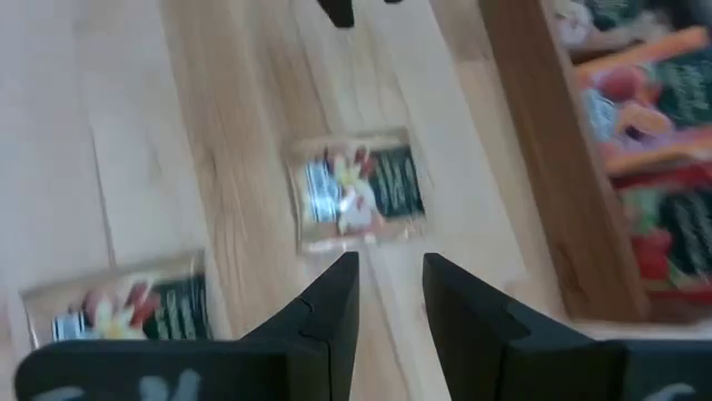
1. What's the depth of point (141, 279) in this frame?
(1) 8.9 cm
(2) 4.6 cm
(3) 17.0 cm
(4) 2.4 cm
(3) 17.0 cm
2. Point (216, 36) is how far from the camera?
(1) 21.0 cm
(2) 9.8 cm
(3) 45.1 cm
(1) 21.0 cm
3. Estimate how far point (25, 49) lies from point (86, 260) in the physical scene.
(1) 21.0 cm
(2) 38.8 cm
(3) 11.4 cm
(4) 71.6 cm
(3) 11.4 cm
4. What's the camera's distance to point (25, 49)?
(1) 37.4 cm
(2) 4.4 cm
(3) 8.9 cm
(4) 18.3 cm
(4) 18.3 cm
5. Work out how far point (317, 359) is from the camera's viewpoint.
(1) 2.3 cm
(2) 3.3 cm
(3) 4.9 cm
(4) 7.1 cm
(3) 4.9 cm
